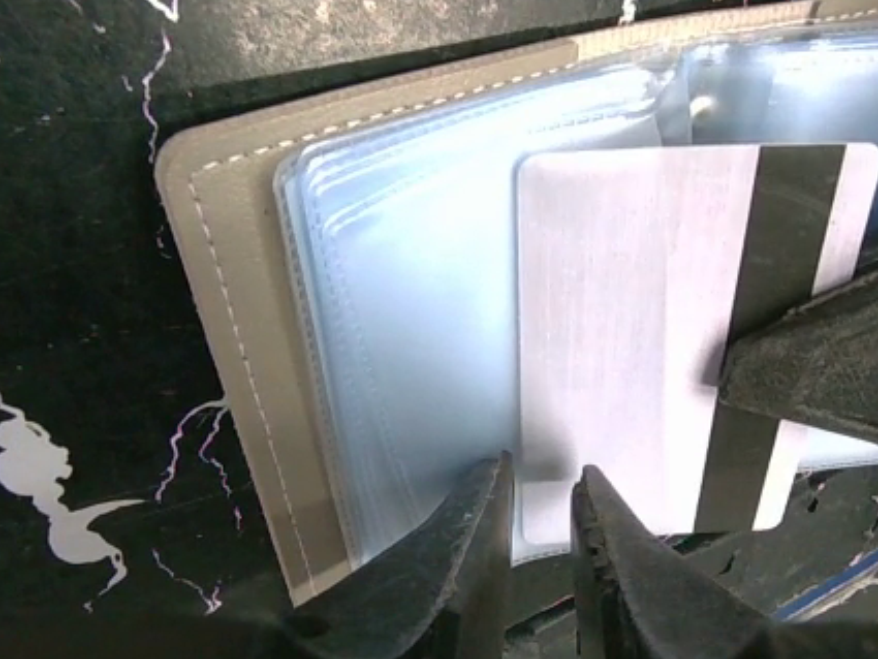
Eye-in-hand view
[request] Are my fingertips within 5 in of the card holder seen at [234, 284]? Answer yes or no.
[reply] Yes.
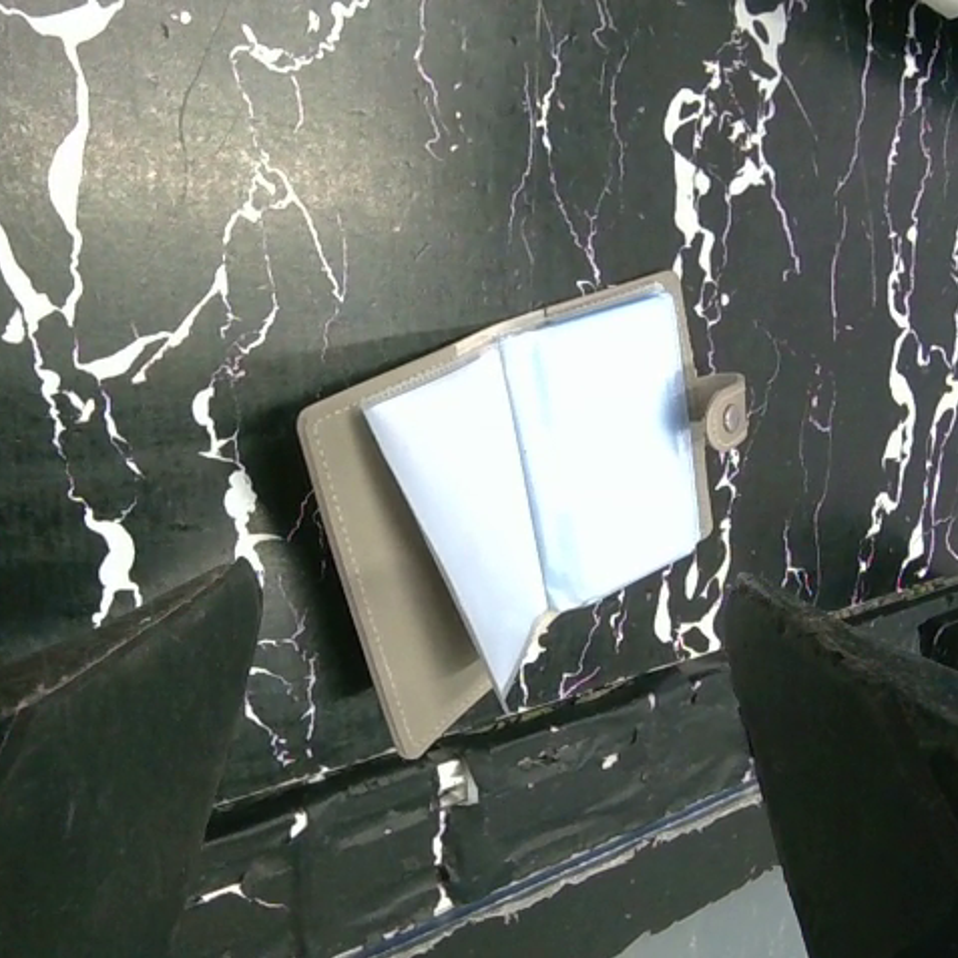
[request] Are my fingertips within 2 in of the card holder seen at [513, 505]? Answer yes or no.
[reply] No.
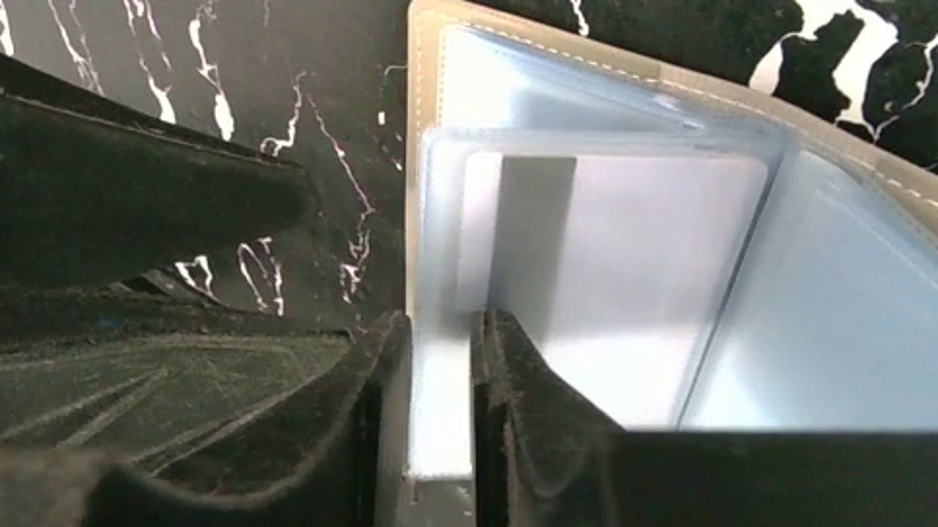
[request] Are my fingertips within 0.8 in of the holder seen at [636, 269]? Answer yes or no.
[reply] No.
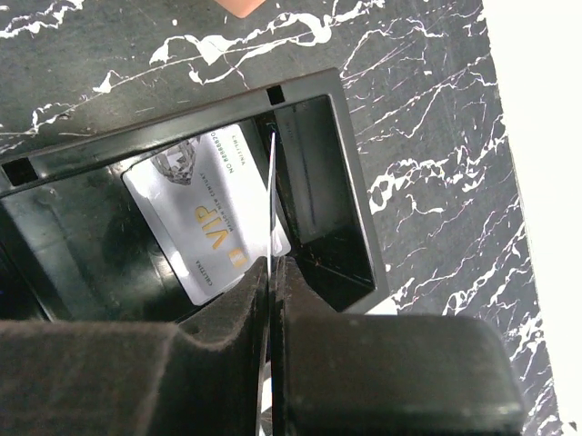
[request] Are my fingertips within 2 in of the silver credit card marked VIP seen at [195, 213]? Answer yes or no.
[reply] No.
